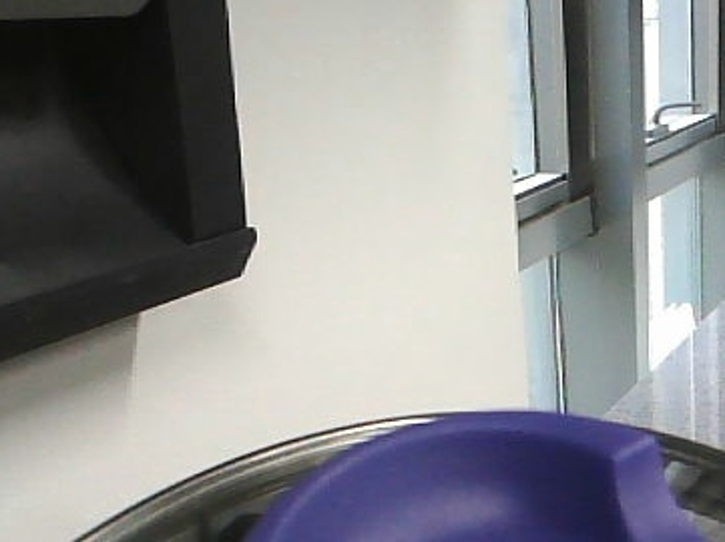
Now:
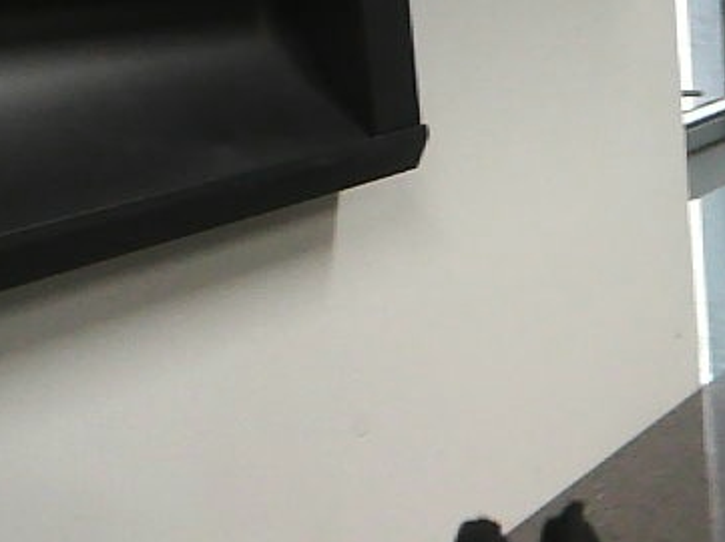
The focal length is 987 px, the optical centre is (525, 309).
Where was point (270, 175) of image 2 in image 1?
[60, 298]
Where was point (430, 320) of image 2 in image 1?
[251, 442]
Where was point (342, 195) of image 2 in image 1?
[146, 312]
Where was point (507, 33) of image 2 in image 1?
[336, 119]
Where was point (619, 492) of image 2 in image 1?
out of view
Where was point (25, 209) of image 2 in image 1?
out of view
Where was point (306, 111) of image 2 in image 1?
[106, 216]
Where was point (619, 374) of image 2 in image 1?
hidden
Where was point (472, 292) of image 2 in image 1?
[299, 405]
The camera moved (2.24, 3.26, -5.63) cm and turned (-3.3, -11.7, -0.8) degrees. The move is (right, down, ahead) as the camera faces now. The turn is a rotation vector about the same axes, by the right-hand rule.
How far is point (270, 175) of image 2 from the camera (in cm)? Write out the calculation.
Match in image 1: (60, 298)
Lens distortion: small
Corrected for the turn = (60, 298) rotated by (3.3, 11.7, 0.8) degrees = (287, 239)
Parallax in y = 239 - 175 = 64 px
Pixels from centre = 239 - 309 = -70 px
Depth = (focal length * move down - pixels from centre * move ahead) / parallax = (987 * 3.26 - (-70) * (-5.63)) / 64 = (3217.62 - 394.1) / 64 = 2823.52 / 64 = 44.1 cm
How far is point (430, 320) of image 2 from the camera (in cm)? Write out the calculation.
Match in image 1: (251, 442)
Lens distortion: small
Corrected for the turn = (251, 442) rotated by (3.3, 11.7, 0.8) degrees = (459, 378)
Parallax in y = 378 - 320 = 58 px
Pixels from centre = 378 - 309 = 69 px
Depth = (focal length * move down - pixels from centre * move ahead) / parallax = (987 * 3.26 - 69 * (-5.63)) / 58 = (3217.62 - (-388.47)) / 58 = 3606.09 / 58 = 62.2 cm
